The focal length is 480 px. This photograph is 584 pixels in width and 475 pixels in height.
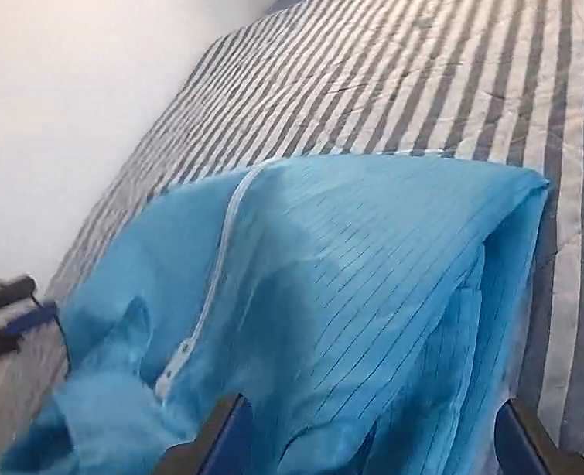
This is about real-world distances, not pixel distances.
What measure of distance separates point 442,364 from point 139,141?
62.6 cm

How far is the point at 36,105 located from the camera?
57.0cm

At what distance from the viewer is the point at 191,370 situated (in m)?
0.249

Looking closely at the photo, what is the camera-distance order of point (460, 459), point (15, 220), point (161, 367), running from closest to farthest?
point (460, 459) → point (161, 367) → point (15, 220)

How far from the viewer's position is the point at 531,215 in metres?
0.192

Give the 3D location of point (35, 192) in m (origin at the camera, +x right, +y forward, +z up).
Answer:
(-0.342, 0.573, 0.063)

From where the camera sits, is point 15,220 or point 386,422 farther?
point 15,220

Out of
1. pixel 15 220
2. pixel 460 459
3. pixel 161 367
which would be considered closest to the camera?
pixel 460 459

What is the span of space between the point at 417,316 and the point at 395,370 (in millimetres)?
22

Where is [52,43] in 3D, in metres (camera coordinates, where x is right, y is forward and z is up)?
(-0.345, 0.580, 0.272)

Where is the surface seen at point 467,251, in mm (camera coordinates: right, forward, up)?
(68, 178, -5)

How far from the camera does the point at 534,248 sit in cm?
18.7

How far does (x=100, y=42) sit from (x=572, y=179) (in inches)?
26.12

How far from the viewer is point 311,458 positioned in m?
0.150

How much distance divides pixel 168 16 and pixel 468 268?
28.30 inches

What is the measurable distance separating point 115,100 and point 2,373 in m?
0.407

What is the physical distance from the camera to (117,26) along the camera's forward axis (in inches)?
25.77

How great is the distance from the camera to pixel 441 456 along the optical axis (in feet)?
0.493

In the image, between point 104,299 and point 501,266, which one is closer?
point 501,266

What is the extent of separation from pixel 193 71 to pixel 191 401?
0.641 meters

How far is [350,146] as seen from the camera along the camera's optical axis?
1.099ft

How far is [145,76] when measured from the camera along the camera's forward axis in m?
0.698

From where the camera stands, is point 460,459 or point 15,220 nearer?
point 460,459
